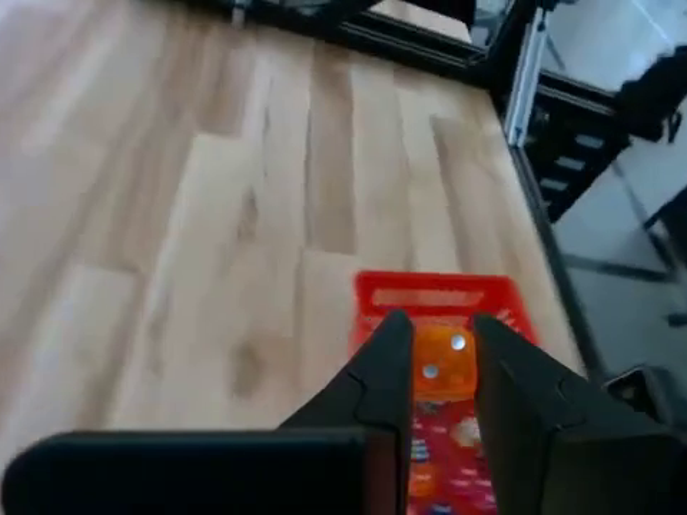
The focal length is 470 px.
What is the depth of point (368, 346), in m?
0.087
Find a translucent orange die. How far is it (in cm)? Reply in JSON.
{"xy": [442, 342], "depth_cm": 9.6}
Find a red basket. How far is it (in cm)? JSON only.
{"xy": [440, 298], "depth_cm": 30.3}
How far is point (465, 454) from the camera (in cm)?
27.7
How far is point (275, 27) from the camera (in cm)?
51.7
